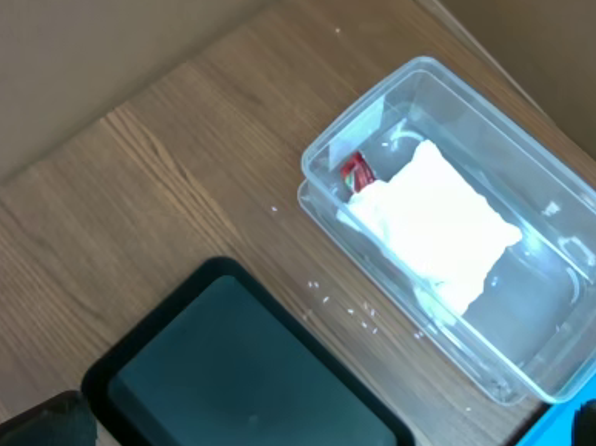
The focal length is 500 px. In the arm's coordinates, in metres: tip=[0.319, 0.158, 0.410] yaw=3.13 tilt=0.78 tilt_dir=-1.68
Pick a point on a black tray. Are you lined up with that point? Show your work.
Black tray: pixel (244, 417)
Going straight down, the gripper lands at: (290, 411)
Error right in the image: about -0.044 m
Error up in the image: about -0.007 m
Image right, in the arm's axes = (cos(yaw), sin(yaw)) = (cos(3.13), sin(3.13)) = (-1.000, 0.012)
Image up, in the arm's axes = (-sin(yaw), cos(yaw)) = (-0.012, -1.000)
Move = error right * image right + error up * image up = -0.044 * (-1.000, 0.012) + (-0.007) * (-0.012, -1.000) = (0.044, 0.006) m
New position = tip + move = (0.319, 0.158) + (0.044, 0.006) = (0.363, 0.164) m
Distance to move = sqrt(0.044^2 + 0.006^2) = 0.044 m
Lined up (within 0.02 m)? 0.044 >= 0.02, so no
